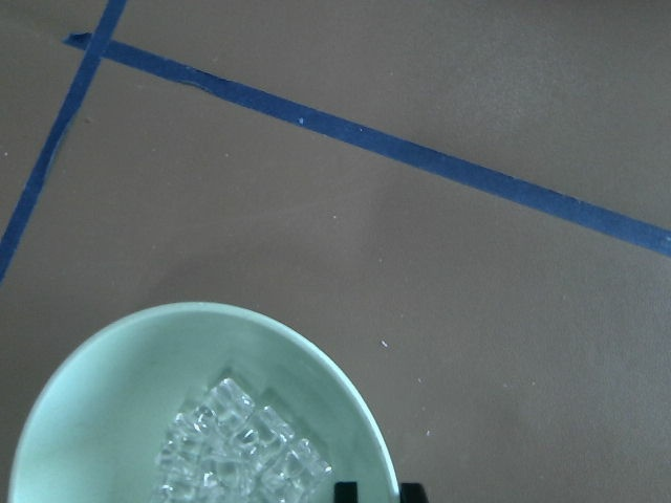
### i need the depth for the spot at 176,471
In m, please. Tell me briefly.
The spot at 176,471 appears at a camera distance of 0.203 metres.

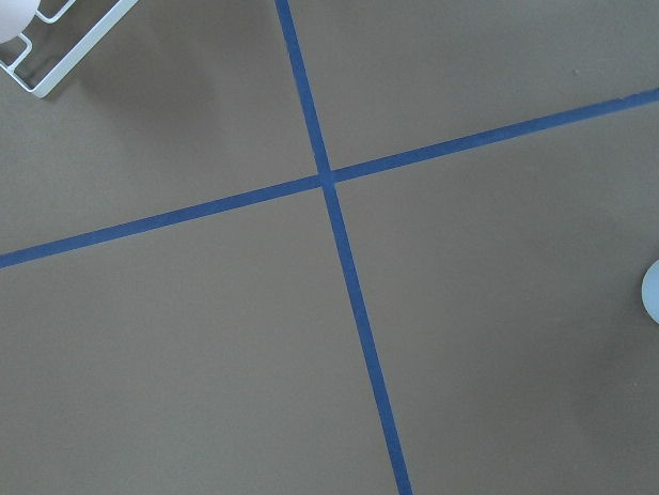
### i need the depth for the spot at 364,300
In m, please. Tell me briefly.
The spot at 364,300 appears at a camera distance of 0.380 metres.

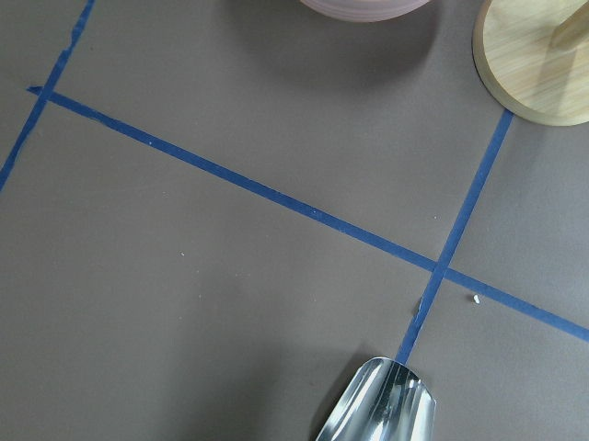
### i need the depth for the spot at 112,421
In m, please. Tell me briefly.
The spot at 112,421 appears at a camera distance of 0.373 metres.

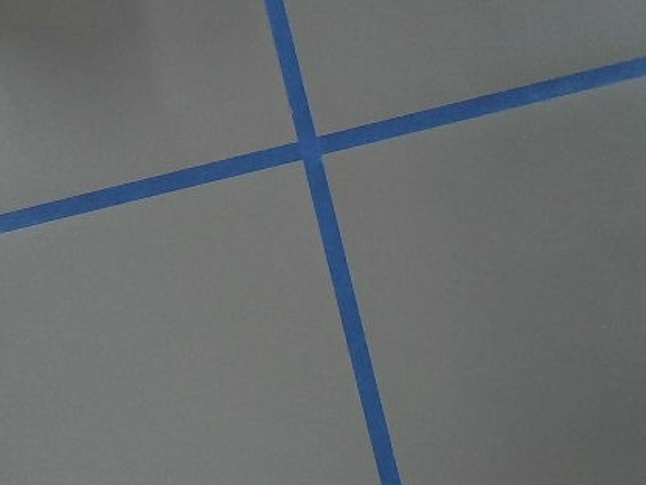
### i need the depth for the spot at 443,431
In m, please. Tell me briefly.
The spot at 443,431 appears at a camera distance of 0.372 metres.

